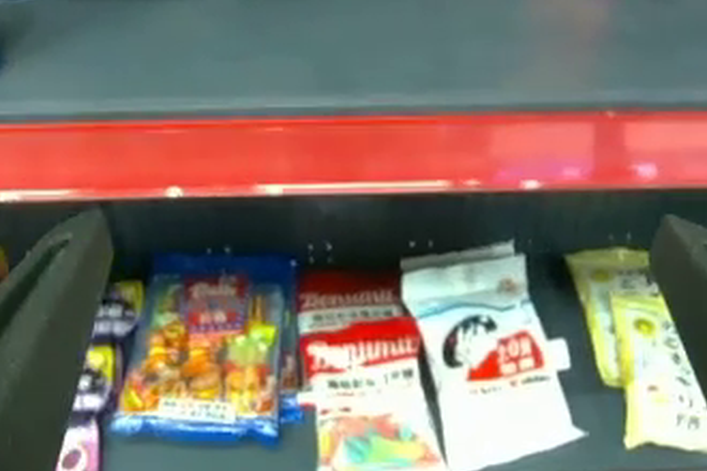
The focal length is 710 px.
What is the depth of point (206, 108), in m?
0.37
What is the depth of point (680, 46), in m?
0.42
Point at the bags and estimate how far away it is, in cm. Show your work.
Pixel: (356, 375)
Edges: (318, 410), (422, 398)
Size in pixels = √((422 − 318)² + (410 − 398)²) = 105 px
Physical size ≈ 10.3 cm
Depth = focal length × physical size / size in pixels = 710 × 10.3 / 105 = 69.6 cm
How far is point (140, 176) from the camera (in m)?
0.38
